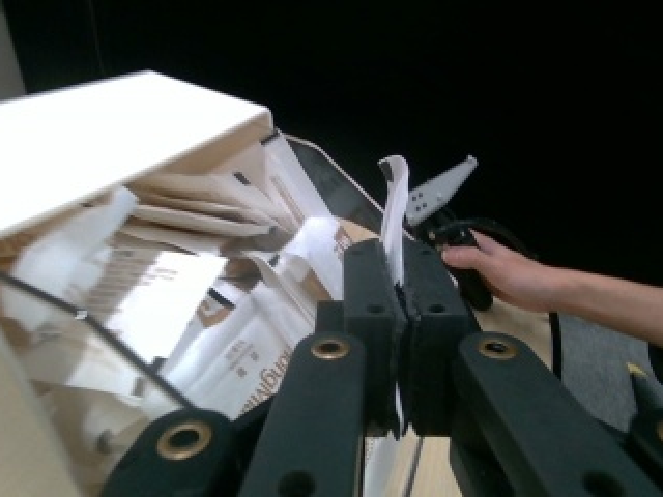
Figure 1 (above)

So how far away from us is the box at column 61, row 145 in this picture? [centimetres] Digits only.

14.0

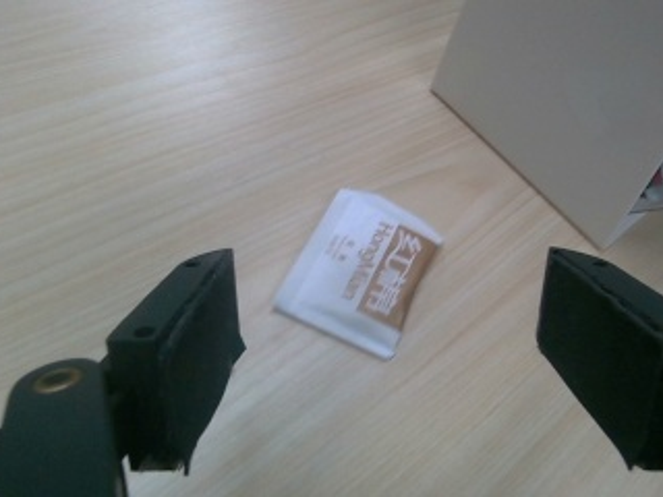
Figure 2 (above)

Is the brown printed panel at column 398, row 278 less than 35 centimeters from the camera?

Yes

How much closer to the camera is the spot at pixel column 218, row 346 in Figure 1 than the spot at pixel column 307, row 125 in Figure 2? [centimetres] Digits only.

8.7

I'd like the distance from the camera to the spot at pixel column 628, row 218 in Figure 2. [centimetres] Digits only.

21.3

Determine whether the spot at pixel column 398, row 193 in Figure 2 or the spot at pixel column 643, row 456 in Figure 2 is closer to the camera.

spot at pixel column 643, row 456 in Figure 2

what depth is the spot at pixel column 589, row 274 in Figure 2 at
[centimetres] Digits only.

8.2

